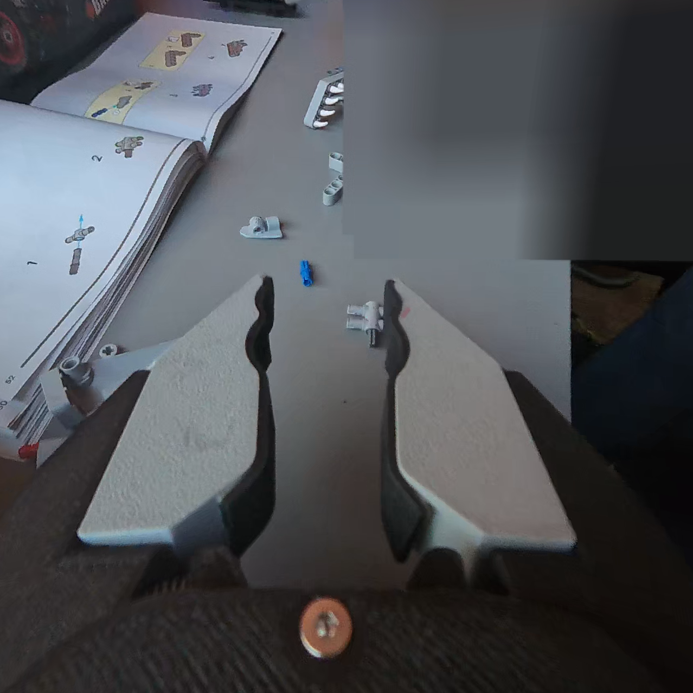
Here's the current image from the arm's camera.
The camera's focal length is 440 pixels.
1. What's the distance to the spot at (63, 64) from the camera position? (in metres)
about 0.308 metres
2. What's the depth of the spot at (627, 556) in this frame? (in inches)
about 2.5 inches
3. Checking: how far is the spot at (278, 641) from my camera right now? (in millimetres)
about 50 millimetres
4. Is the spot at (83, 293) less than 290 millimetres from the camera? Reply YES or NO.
YES
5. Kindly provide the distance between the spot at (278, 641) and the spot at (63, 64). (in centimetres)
about 41.0 centimetres
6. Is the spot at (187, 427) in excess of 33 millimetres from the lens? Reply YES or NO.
YES
